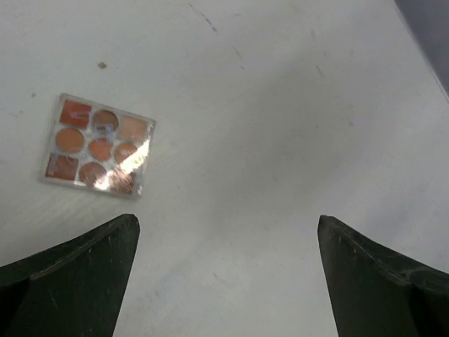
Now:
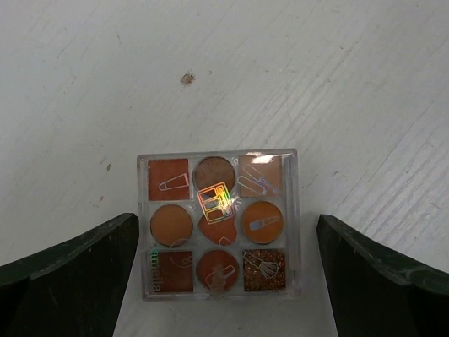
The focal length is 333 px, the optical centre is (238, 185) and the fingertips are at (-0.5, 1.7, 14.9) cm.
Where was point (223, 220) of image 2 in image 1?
[104, 146]
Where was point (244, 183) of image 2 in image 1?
[122, 129]
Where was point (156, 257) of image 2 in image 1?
[55, 156]
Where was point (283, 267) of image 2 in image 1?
[132, 181]
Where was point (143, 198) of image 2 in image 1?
[56, 118]
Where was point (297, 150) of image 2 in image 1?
[155, 123]
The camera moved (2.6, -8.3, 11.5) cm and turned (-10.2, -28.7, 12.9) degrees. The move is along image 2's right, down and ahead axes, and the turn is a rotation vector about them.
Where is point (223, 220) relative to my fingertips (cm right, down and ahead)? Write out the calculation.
In image 1: (104, 146)
Lens distortion: small
With the camera's turn undone = (104, 146) rotated by (10.2, 28.7, -12.9) degrees = (264, 100)
Disparity in y = 100 - 220 = -120 px
Pixels from centre = 100 - 185 = -85 px
Depth = (focal length · move down - pixels from centre · move ahead) / disparity = (333 · (-8.3) - (-85) · 11.5) / (-120) = (-2763.9 - (-977.5)) / (-120) = -1786.4 / (-120) = 14.9 cm
Right of the camera = (x - centre x) · depth / focal length = (223 - 238) · 14.9 / 333 = -0.7 cm
Down from the camera = (y - centre y) · depth / focal length = (220 - 185) · 14.9 / 333 = 1.6 cm
Offset = (right, down, depth) - fingertips = (-0.7, 1.6, 14.9) - (-0.5, 1.7, 14.9) = (-0.2, -0.1, 0.0) cm
Between the fingers? yes
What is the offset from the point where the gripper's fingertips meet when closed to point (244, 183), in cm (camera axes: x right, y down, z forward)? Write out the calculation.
In image 1: (122, 129)
Lens distortion: small
With the camera's turn undone = (122, 129) rotated by (10.2, 28.7, -12.9) degrees = (275, 78)
Disparity in y = 78 - 183 = -105 px
Pixels from centre = 78 - 185 = -107 px
Depth = (focal length · move down - pixels from centre · move ahead) / disparity = (333 · (-8.3) - (-107) · 11.5) / (-105) = (-2763.9 - (-1230.5)) / (-105) = -1533.4 / (-105) = 14.6 cm
Right of the camera = (x - centre x) · depth / focal length = (244 - 238) · 14.6 / 333 = 0.3 cm
Down from the camera = (y - centre y) · depth / focal length = (183 - 185) · 14.6 / 333 = -0.1 cm
Offset = (right, down, depth) - fingertips = (0.3, -0.1, 14.6) - (-0.5, 1.7, 14.9) = (0.8, -1.8, -0.3) cm
Between the fingers? maybe
